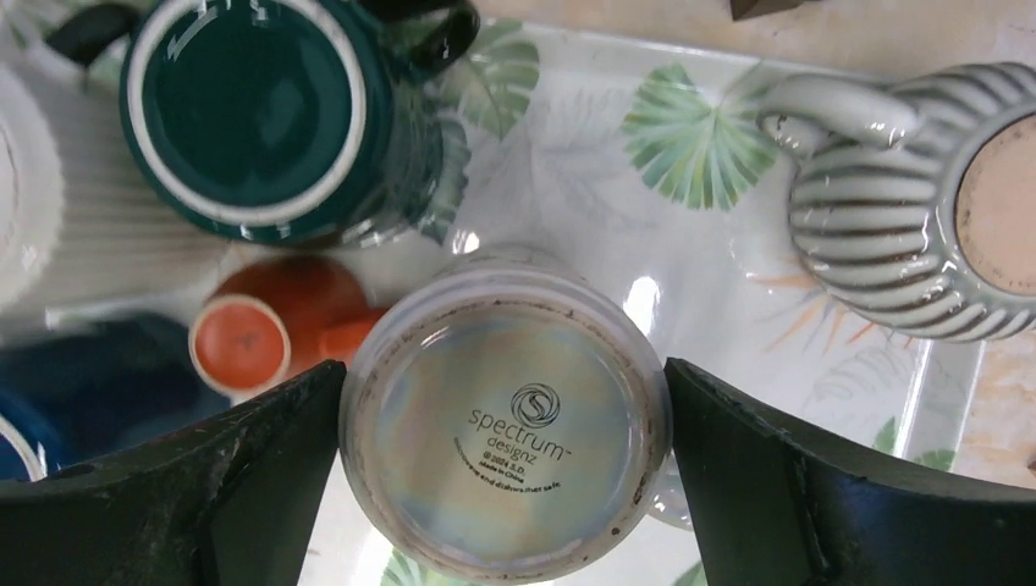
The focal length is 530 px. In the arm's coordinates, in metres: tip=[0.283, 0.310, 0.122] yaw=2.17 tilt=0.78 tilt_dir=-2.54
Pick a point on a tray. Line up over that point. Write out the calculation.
Tray: pixel (613, 165)
Where the gripper would land: (504, 369)
Error right in the picture ≈ 0.048 m
Error up in the picture ≈ 0.072 m
Picture right, in the arm's axes = (cos(yaw), sin(yaw)) = (cos(2.17), sin(2.17)) = (-0.564, 0.826)
Picture up, in the arm's axes = (-sin(yaw), cos(yaw)) = (-0.826, -0.564)
Move = error right * picture right + error up * picture up = 0.048 * (-0.564, 0.826) + 0.072 * (-0.826, -0.564) = (-0.087, -0.001) m
New position = tip + move = (0.283, 0.310) + (-0.087, -0.001) = (0.196, 0.309) m
Distance to move = sqrt((-0.087)^2 + (-0.001)^2) = 0.087 m
Lined up before moving (within 0.02 m)? 0.087 >= 0.02, so no
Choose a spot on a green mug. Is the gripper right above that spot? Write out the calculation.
Green mug: pixel (282, 131)
Where the gripper would land: (504, 369)
Error right in the picture ≈ -0.065 m
Error up in the picture ≈ 0.068 m
Picture right, in the arm's axes = (cos(yaw), sin(yaw)) = (cos(2.17), sin(2.17)) = (-0.564, 0.826)
Picture up, in the arm's axes = (-sin(yaw), cos(yaw)) = (-0.826, -0.564)
Move = error right * picture right + error up * picture up = -0.065 * (-0.564, 0.826) + 0.068 * (-0.826, -0.564) = (-0.020, -0.092) m
New position = tip + move = (0.283, 0.310) + (-0.020, -0.092) = (0.263, 0.218) m
Distance to move = sqrt((-0.020)^2 + (-0.092)^2) = 0.094 m
Lined up (within 0.02 m)? 0.094 >= 0.02, so no
